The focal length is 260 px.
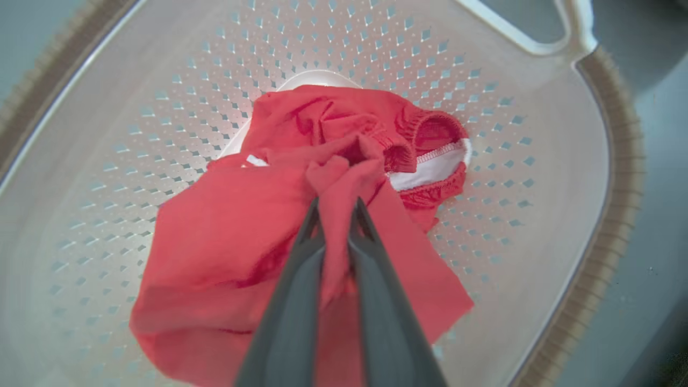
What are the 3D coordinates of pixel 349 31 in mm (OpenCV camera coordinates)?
(4, -111, 188)

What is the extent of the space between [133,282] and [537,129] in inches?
11.37

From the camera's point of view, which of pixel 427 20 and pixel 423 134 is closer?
pixel 427 20

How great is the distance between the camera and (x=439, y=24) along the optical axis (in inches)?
5.65

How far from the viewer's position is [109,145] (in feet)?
0.52

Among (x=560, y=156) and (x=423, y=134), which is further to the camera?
(x=423, y=134)

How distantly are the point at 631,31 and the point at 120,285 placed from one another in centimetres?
54.6

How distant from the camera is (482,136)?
0.17 metres

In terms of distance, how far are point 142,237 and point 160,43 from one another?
15.5 centimetres

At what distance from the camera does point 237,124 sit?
0.24 meters

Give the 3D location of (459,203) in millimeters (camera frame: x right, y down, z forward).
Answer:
(83, 13, 188)

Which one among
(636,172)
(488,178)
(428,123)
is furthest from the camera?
(428,123)

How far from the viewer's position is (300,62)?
0.749 feet

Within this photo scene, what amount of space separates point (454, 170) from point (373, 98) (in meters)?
0.08

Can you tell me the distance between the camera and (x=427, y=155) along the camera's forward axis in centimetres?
19.4

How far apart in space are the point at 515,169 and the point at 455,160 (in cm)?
4.5

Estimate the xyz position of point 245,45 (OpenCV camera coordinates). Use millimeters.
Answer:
(-71, -103, 190)

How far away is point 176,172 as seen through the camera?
22.0cm

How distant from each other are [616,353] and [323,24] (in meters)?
0.43

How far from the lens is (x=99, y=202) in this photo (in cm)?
17.0

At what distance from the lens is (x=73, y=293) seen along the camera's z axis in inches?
6.17

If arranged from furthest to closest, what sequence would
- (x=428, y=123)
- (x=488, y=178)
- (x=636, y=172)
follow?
(x=428, y=123), (x=488, y=178), (x=636, y=172)

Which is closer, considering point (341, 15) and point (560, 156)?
point (560, 156)
